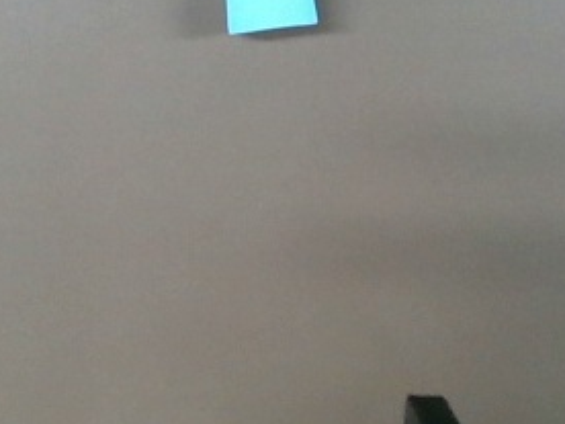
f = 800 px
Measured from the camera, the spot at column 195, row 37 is 59 cm away.
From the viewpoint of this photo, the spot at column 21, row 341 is 64 cm away.
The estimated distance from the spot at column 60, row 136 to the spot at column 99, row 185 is 5 cm.
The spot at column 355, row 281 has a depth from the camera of 64 cm.
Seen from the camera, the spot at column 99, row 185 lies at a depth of 61 cm.
